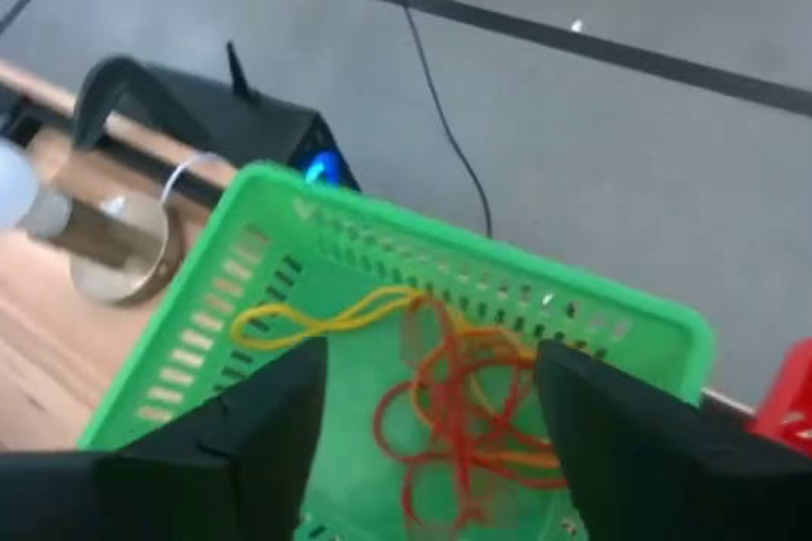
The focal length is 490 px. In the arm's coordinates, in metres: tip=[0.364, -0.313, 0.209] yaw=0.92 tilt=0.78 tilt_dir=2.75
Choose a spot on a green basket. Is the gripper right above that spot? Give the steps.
Green basket: pixel (203, 346)
Spot straight below the gripper: (474, 400)
Gap right in the image ≈ -0.100 m
Gap up in the image ≈ 0.021 m
Image right, in the arm's axes = (cos(yaw), sin(yaw)) = (cos(0.92), sin(0.92)) = (0.606, 0.796)
Image up, in the arm's axes = (-sin(yaw), cos(yaw)) = (-0.796, 0.606)
Move = gap right · image right + gap up · image up = -0.100 · (0.606, 0.796) + 0.021 · (-0.796, 0.606) = (-0.077, -0.067) m
Goal = tip + move = (0.364, -0.313) + (-0.077, -0.067) = (0.287, -0.380) m
Distance to move = √((-0.077)² + (-0.067)²) = 0.102 m
Lined up (within 0.02 m)? 0.102 ≥ 0.02, so no
